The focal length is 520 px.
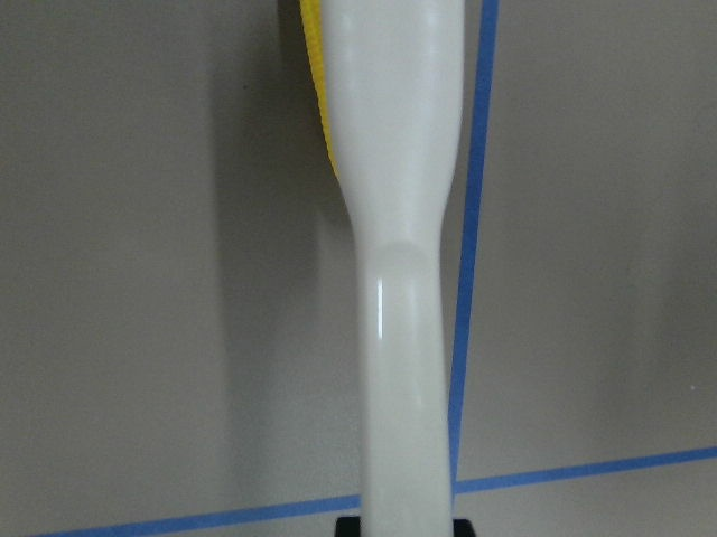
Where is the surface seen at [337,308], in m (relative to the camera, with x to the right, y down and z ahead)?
(-0.013, 0.025, 0.307)

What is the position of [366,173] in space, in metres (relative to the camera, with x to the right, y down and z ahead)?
(0.002, -0.023, 0.127)

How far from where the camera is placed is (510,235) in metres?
0.321

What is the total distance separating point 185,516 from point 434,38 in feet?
1.003

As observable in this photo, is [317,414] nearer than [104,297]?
No

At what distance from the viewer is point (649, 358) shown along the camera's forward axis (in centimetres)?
36.9

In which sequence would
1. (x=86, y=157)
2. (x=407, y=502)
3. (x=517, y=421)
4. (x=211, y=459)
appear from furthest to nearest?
(x=517, y=421), (x=211, y=459), (x=86, y=157), (x=407, y=502)

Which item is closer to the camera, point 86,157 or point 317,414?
point 86,157

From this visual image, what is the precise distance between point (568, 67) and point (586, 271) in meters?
0.128

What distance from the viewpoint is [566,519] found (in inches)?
15.17

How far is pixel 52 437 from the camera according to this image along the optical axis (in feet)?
0.937

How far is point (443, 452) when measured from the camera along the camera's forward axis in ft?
0.421

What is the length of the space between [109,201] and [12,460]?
154 mm

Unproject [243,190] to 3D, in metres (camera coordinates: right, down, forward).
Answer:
(-0.063, -0.041, 0.279)

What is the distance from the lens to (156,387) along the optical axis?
29.3 cm

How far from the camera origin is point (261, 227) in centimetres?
28.6

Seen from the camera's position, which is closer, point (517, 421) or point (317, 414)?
point (317, 414)

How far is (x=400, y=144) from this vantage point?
12.6 cm

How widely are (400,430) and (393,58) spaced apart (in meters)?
0.090

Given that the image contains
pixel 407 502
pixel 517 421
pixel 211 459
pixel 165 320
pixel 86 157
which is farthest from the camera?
pixel 517 421

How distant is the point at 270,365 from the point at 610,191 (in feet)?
0.783

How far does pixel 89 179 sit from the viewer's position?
0.261 metres
